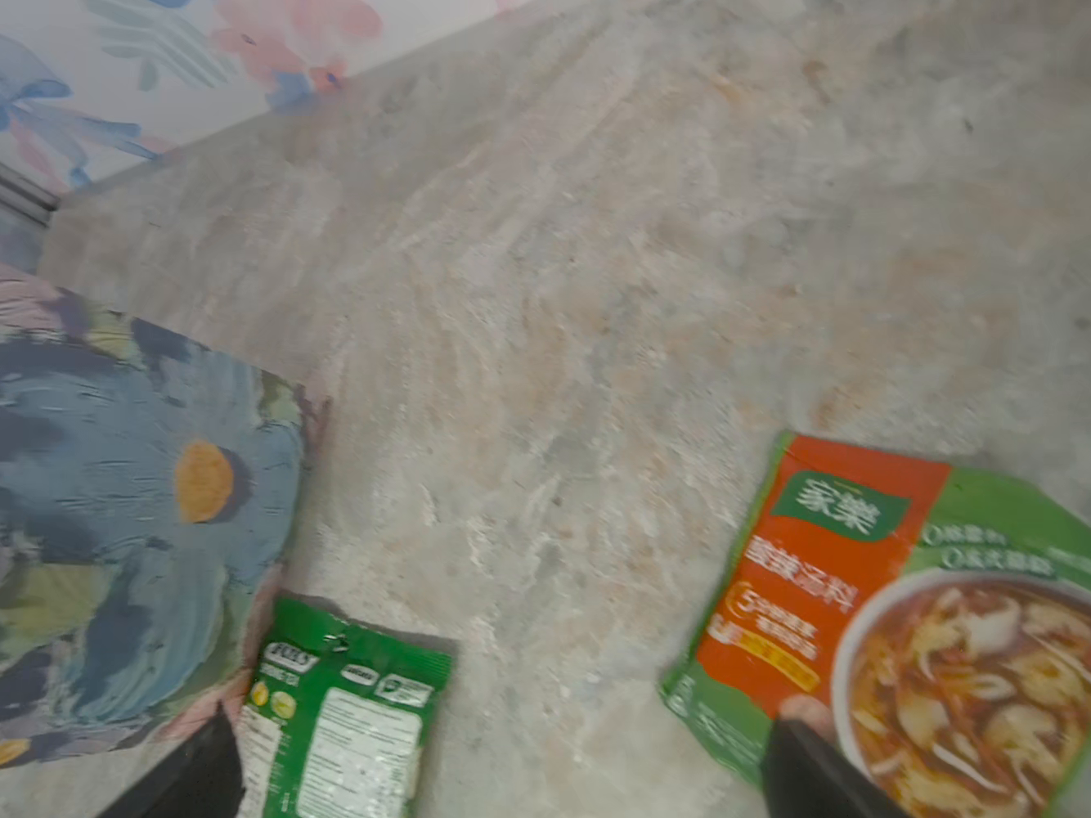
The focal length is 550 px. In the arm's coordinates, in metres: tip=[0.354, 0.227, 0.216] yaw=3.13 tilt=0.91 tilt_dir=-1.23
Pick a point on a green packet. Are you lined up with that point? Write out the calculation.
Green packet: at (338, 754)
Spot straight below the gripper: (661, 698)
Offset right in the picture: about -0.161 m
Offset up in the picture: about -0.025 m
Picture right, in the arm's axes = (cos(yaw), sin(yaw)) = (cos(3.13), sin(3.13)) = (-1.000, 0.012)
Picture up, in the arm's axes = (-sin(yaw), cos(yaw)) = (-0.012, -1.000)
Move = offset right * picture right + offset up * picture up = -0.161 * (-1.000, 0.012) + (-0.025) * (-0.012, -1.000) = (0.161, 0.023) m
Target = tip + move = (0.354, 0.227) + (0.161, 0.023) = (0.515, 0.250) m
Length of the move = sqrt(0.161^2 + 0.023^2) = 0.163 m
Lined up (within 0.02 m)? 0.163 >= 0.02, so no
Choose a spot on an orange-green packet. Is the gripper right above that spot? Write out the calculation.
Orange-green packet: at (925, 642)
Spot straight below the gripper: (661, 698)
Offset right in the picture: about 0.102 m
Offset up in the picture: about 0.020 m
Picture right, in the arm's axes = (cos(yaw), sin(yaw)) = (cos(3.13), sin(3.13)) = (-1.000, 0.012)
Picture up, in the arm's axes = (-sin(yaw), cos(yaw)) = (-0.012, -1.000)
Move = offset right * picture right + offset up * picture up = 0.102 * (-1.000, 0.012) + 0.020 * (-0.012, -1.000) = (-0.102, -0.019) m
Target = tip + move = (0.354, 0.227) + (-0.102, -0.019) = (0.252, 0.208) m
Length of the move = sqrt((-0.102)^2 + (-0.019)^2) = 0.104 m
Lined up (within 0.02 m)? 0.104 >= 0.02, so no
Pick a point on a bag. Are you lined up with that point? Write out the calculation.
Bag: at (15, 498)
Spot straight below the gripper: (661, 698)
Offset right in the picture: about -0.169 m
Offset up in the picture: about 0.062 m
Picture right, in the arm's axes = (cos(yaw), sin(yaw)) = (cos(3.13), sin(3.13)) = (-1.000, 0.012)
Picture up, in the arm's axes = (-sin(yaw), cos(yaw)) = (-0.012, -1.000)
Move = offset right * picture right + offset up * picture up = -0.169 * (-1.000, 0.012) + 0.062 * (-0.012, -1.000) = (0.168, -0.064) m
Target = tip + move = (0.354, 0.227) + (0.168, -0.064) = (0.522, 0.163) m
Length of the move = sqrt(0.168^2 + (-0.064)^2) = 0.180 m
Lined up (within 0.02 m)? 0.180 >= 0.02, so no
